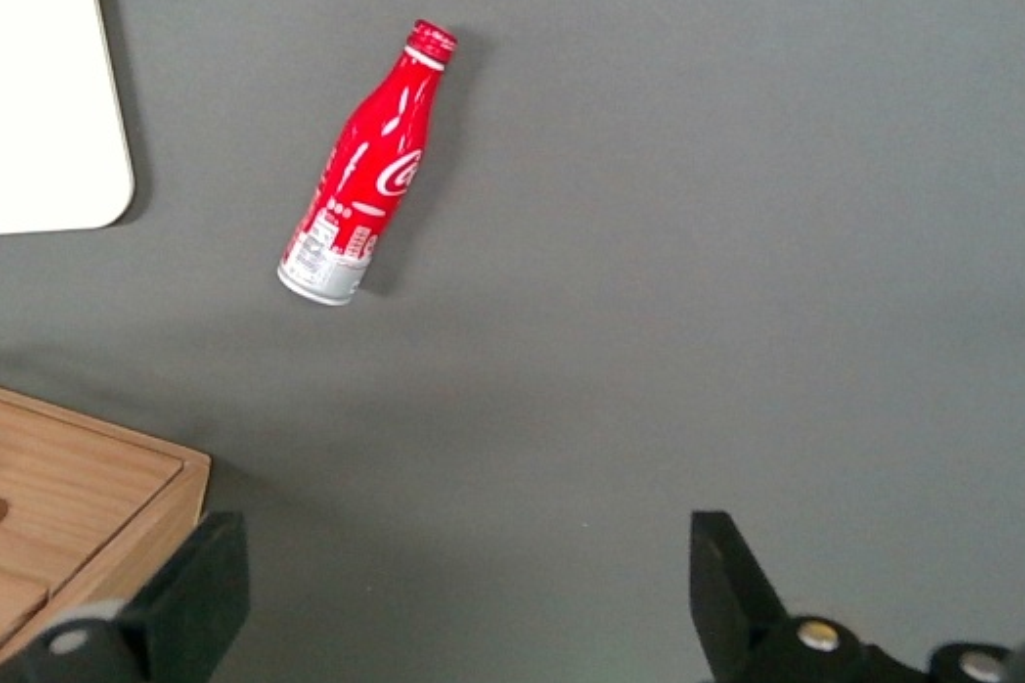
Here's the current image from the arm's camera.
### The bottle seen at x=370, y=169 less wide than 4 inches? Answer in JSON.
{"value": true}

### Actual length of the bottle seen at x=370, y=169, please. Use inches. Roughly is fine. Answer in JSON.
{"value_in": 7}

